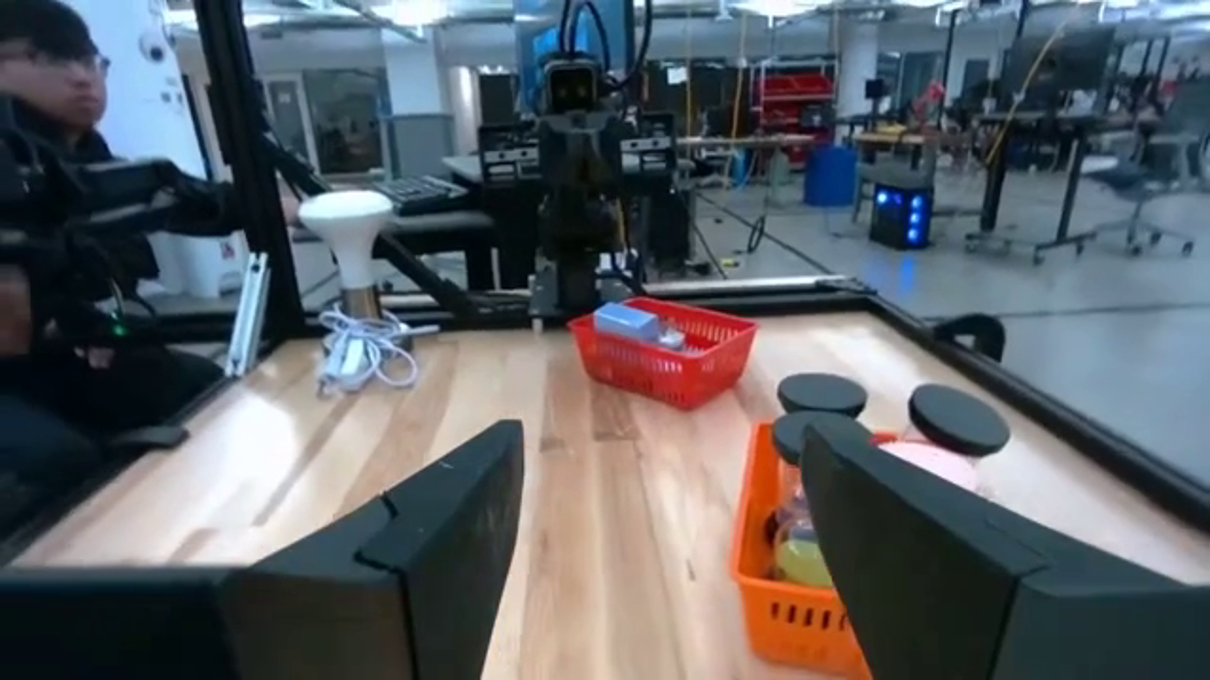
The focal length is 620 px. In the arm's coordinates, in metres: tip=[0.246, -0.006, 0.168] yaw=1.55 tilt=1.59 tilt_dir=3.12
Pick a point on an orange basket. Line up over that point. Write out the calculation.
Orange basket: at (796, 622)
Going straight down, the gripper lands: below the image
Gap right in the image ~ 0.072 m
Gap up in the image ~ 0.118 m
Image right, in the arm's axes = (cos(yaw), sin(yaw)) = (cos(1.55), sin(1.55)) = (0.021, 1.000)
Image up, in the arm's axes = (-sin(yaw), cos(yaw)) = (-1.000, 0.021)
Move = gap right * image right + gap up * image up = 0.072 * (0.021, 1.000) + 0.118 * (-1.000, 0.021) = (-0.116, 0.074) m
Goal = tip + move = (0.246, -0.006) + (-0.116, 0.074) = (0.130, 0.068) m
Length of the move = sqrt((-0.116)**2 + 0.074**2) = 0.138 m
Already lined up (within 0.02 m)? 0.138 >= 0.02, so no
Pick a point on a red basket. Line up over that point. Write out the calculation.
Red basket: at (683, 378)
Going straight down, the gripper lands: below the image
Gap right in the image ~ 0.053 m
Gap up in the image ~ 0.393 m
Image right, in the arm's axes = (cos(yaw), sin(yaw)) = (cos(1.55), sin(1.55)) = (0.021, 1.000)
Image up, in the arm's axes = (-sin(yaw), cos(yaw)) = (-1.000, 0.021)
Move = gap right * image right + gap up * image up = 0.053 * (0.021, 1.000) + 0.393 * (-1.000, 0.021) = (-0.392, 0.061) m
Goal = tip + move = (0.246, -0.006) + (-0.392, 0.061) = (-0.146, 0.055) m
Length of the move = sqrt((-0.392)**2 + 0.061**2) = 0.397 m
Already lined up (within 0.02 m)? 0.397 >= 0.02, so no
